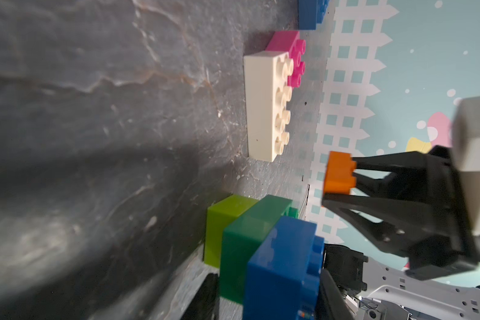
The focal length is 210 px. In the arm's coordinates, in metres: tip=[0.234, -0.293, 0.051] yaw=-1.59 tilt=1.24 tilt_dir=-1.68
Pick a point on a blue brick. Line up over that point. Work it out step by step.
Blue brick: at (280, 287)
Where the gripper would land: (241, 278)
Error right in the picture: about -0.007 m (measured in the arm's xy plane; from this camera angle, the point appears right of the landing spot)
Error up in the picture: about 0.017 m (measured in the arm's xy plane; from this camera angle, the point appears below the landing spot)
Picture right, in the arm's axes = (cos(yaw), sin(yaw)) = (cos(-1.59), sin(-1.59)) = (-0.019, -1.000)
Picture up, in the arm's axes = (-sin(yaw), cos(yaw)) = (1.000, -0.019)
Move = error right * picture right + error up * picture up = -0.007 * (-0.019, -1.000) + 0.017 * (1.000, -0.019) = (0.017, 0.007) m
Target = tip + move = (0.234, -0.293) + (0.017, 0.007) = (0.251, -0.286) m
Length of the move = sqrt(0.017^2 + 0.007^2) = 0.018 m
Lined up before moving (within 0.02 m)? 0.018 < 0.02, so yes
